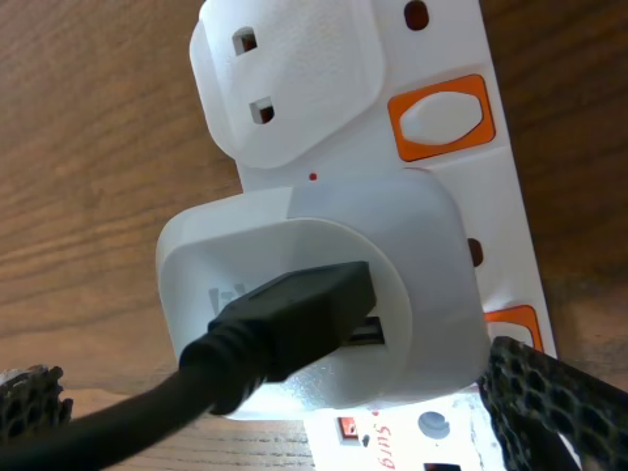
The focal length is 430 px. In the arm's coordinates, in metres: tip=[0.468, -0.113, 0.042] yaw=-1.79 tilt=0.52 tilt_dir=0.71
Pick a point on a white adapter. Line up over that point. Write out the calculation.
White adapter: at (382, 221)
Going straight down, the gripper lands at: (254, 389)
Gap right in the picture ≈ 0.027 m
Gap up in the picture ≈ 0.039 m
Picture right, in the arm's axes = (cos(yaw), sin(yaw)) = (cos(-1.79), sin(-1.79)) = (-0.217, -0.976)
Picture up, in the arm's axes = (-sin(yaw), cos(yaw)) = (0.976, -0.217)
Move = gap right * picture right + gap up * picture up = 0.027 * (-0.217, -0.976) + 0.039 * (0.976, -0.217) = (0.032, -0.035) m
New position = tip + move = (0.468, -0.113) + (0.032, -0.035) = (0.500, -0.148) m
Distance to move = sqrt(0.032^2 + (-0.035)^2) = 0.047 m
Already lined up (within 0.02 m)? 0.047 >= 0.02, so no
